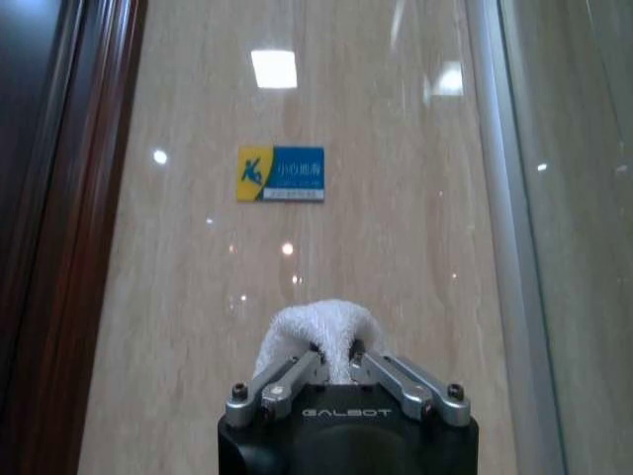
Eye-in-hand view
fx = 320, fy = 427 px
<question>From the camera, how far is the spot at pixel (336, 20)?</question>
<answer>49.5 centimeters</answer>
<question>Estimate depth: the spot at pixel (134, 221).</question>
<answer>42.0 centimeters</answer>
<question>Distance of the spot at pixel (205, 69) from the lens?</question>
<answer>47.5 centimeters</answer>
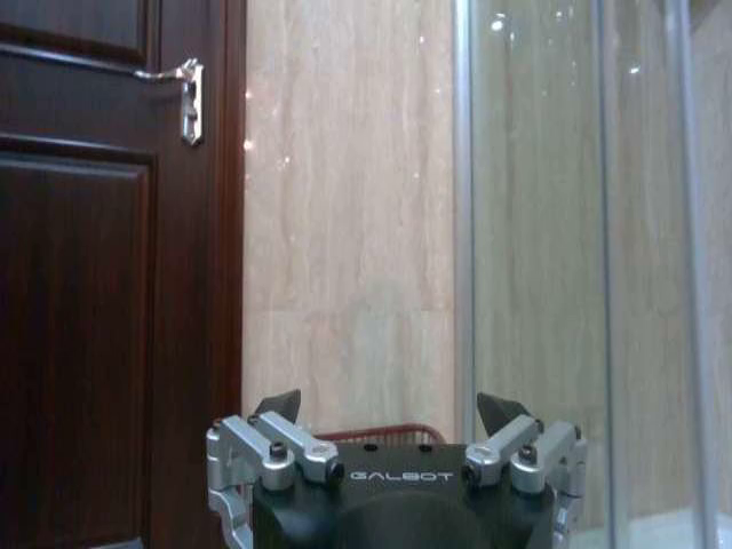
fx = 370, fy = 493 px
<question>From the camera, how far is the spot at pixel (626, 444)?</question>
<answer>54.0 centimeters</answer>
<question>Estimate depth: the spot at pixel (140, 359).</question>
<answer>79.8 centimeters</answer>
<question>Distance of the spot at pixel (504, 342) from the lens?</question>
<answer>92.7 centimeters</answer>
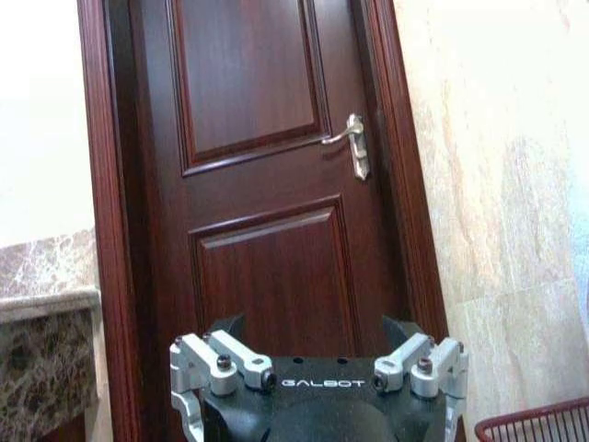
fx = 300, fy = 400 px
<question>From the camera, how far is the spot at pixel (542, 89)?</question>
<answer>74.2 centimeters</answer>
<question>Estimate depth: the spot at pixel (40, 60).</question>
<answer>84.9 centimeters</answer>
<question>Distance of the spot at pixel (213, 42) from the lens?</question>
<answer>92.0 centimeters</answer>
